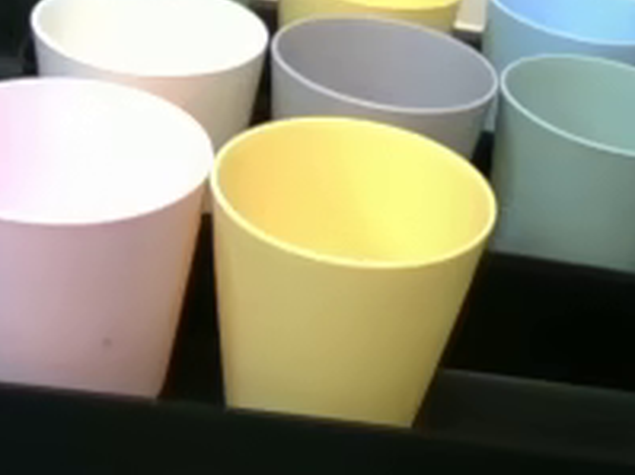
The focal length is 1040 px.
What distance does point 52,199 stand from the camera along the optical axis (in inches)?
11.89

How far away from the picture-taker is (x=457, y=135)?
0.33 meters

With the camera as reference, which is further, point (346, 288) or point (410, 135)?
point (410, 135)

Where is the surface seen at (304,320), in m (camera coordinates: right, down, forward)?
(-0.003, 0.021, 0.258)

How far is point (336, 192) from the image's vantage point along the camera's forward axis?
30.3 cm

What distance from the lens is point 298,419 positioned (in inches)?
10.31

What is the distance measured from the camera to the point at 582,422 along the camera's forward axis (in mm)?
334

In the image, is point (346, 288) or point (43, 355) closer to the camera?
point (346, 288)

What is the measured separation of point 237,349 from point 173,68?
0.13 m

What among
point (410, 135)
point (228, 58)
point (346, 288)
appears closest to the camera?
point (346, 288)

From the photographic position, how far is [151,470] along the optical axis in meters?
0.28

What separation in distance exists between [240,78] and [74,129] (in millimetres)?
60

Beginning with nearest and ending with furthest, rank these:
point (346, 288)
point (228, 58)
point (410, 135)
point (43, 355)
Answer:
1. point (346, 288)
2. point (43, 355)
3. point (410, 135)
4. point (228, 58)

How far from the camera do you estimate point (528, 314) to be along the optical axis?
13.14 inches

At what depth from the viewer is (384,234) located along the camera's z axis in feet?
1.00

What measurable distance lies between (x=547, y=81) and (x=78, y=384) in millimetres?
196

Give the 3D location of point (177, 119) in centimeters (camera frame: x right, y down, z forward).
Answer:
(-3.8, -3.3, 29.4)

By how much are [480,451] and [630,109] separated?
6.47 inches

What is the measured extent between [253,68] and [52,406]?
13.2 cm

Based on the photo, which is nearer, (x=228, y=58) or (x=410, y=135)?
(x=410, y=135)

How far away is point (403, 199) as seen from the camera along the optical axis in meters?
0.30

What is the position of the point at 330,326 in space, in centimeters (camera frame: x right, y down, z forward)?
(0.4, 2.2, 25.8)

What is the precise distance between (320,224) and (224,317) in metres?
0.05
